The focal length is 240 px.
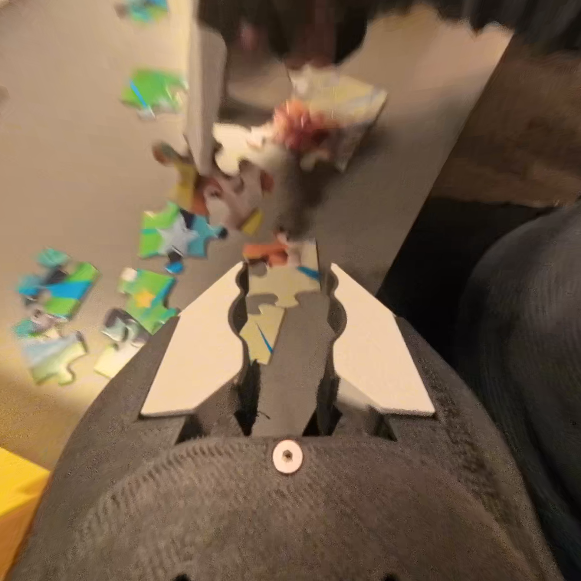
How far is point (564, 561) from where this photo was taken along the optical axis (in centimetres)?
15.7

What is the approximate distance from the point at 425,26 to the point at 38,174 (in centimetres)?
39.8

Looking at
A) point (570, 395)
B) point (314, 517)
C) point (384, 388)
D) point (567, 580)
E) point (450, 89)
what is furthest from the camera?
point (450, 89)

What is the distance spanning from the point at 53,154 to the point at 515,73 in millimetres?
1559

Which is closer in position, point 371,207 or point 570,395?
point 570,395

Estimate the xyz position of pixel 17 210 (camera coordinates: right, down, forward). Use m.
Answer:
(-0.254, -0.075, 0.227)

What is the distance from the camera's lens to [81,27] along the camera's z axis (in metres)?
0.270

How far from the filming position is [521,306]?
0.187 metres

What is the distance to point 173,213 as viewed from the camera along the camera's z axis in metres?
0.214

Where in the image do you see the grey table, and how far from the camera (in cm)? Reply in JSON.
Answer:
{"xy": [78, 175], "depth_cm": 23.0}

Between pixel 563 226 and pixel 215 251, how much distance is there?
282 millimetres

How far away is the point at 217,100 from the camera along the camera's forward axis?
129 millimetres

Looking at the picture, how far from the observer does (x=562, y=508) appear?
14.9cm

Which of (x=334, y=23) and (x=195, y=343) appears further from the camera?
(x=334, y=23)

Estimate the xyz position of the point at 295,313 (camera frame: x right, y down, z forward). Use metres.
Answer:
(0.004, 0.018, 0.189)

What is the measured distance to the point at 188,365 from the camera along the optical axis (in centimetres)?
7.4

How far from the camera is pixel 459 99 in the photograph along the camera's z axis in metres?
0.216

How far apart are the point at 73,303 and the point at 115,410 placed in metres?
0.197
